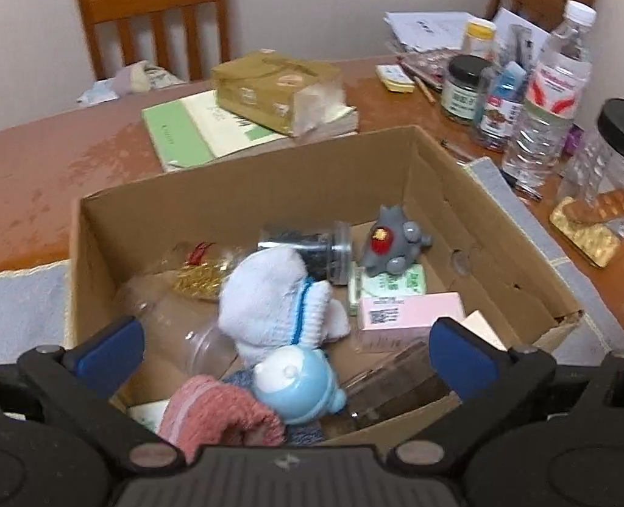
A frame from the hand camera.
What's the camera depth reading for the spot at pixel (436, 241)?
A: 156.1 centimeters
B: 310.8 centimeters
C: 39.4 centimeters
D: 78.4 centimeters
C: 39.4 centimeters
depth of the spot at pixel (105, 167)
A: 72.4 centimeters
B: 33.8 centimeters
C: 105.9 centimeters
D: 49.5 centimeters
D: 49.5 centimeters
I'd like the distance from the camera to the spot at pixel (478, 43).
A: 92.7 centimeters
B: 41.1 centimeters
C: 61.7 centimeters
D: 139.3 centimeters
C: 61.7 centimeters
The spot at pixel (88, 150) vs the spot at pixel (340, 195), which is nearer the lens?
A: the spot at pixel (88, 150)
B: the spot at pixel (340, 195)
B: the spot at pixel (340, 195)
